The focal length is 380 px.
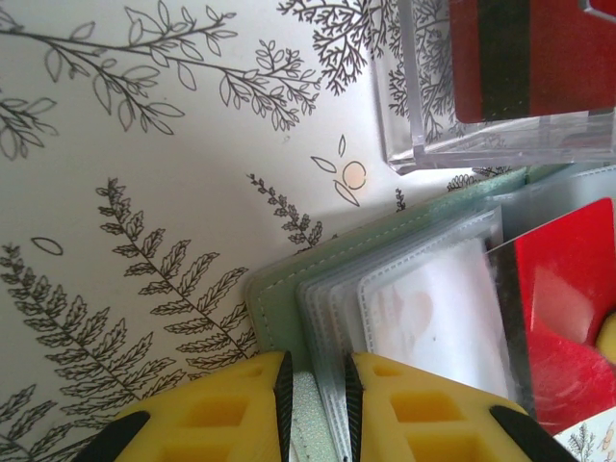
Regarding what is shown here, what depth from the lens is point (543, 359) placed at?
120 millimetres

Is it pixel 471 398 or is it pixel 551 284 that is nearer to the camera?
pixel 471 398

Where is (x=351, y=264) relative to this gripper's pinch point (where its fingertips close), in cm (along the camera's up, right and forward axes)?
(2.6, 0.9, 0.4)

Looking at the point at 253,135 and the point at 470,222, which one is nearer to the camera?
the point at 253,135

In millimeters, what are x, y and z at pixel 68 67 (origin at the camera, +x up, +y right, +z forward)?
(28, -42, 64)

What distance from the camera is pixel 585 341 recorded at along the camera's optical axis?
123 millimetres

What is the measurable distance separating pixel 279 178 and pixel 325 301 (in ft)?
0.100

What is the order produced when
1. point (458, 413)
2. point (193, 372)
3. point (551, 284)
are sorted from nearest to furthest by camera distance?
point (458, 413), point (193, 372), point (551, 284)

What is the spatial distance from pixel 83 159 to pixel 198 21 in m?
0.034

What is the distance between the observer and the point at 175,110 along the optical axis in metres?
0.073

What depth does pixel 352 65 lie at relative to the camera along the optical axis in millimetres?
91

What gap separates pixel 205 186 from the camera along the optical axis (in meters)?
0.079

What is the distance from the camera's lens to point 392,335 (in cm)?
9.5

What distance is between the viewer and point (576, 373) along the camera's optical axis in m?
0.126

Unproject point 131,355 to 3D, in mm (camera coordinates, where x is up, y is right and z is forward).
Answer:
(-26, -38, 79)

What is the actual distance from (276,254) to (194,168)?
2.8 centimetres

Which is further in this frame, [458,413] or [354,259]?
[354,259]

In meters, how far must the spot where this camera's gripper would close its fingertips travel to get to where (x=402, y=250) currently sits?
0.037

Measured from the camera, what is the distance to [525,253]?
107 millimetres

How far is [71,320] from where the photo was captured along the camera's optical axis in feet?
0.235

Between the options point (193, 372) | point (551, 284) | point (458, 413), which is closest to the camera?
point (458, 413)

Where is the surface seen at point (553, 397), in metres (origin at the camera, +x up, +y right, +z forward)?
(-0.056, 0.083, 0.126)

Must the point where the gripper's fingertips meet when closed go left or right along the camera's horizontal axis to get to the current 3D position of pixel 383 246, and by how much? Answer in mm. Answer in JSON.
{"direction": "right", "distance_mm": 18}

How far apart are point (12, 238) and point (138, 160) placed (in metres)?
0.025

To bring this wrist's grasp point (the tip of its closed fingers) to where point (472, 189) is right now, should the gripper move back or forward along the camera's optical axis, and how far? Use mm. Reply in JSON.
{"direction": "forward", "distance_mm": 25}

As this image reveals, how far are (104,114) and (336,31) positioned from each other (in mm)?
54

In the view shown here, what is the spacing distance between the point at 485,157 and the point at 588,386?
0.095 meters
